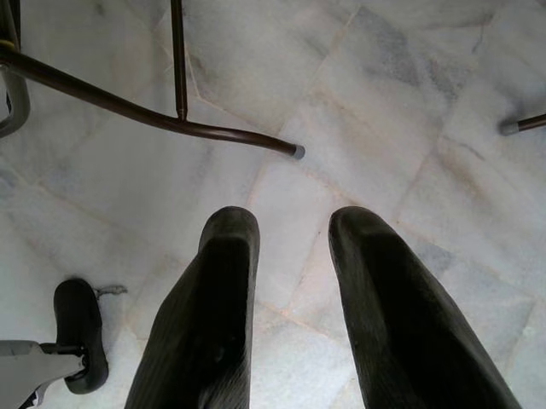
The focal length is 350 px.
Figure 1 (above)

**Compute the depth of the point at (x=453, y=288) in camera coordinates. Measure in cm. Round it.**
about 67 cm

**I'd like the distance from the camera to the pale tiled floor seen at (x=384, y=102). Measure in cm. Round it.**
about 69 cm

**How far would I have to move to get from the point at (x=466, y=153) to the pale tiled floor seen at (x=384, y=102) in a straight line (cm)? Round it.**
about 19 cm

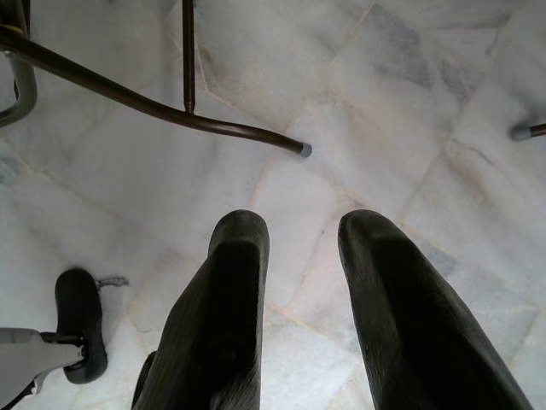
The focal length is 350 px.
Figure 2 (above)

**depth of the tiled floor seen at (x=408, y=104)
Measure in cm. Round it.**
about 68 cm

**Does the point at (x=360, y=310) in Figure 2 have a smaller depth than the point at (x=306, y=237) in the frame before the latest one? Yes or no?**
yes

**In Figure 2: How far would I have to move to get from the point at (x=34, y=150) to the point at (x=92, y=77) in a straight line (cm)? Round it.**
about 38 cm

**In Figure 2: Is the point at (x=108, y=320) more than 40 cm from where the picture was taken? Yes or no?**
yes

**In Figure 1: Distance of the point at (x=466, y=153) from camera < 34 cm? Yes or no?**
no

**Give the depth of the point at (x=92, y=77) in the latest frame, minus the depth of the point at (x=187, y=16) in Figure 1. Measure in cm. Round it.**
-31 cm

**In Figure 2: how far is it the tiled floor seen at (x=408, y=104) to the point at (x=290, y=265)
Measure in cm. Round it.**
about 39 cm

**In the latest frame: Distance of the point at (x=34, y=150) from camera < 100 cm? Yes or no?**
yes

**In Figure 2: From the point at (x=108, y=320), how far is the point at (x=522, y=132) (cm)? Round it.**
about 87 cm

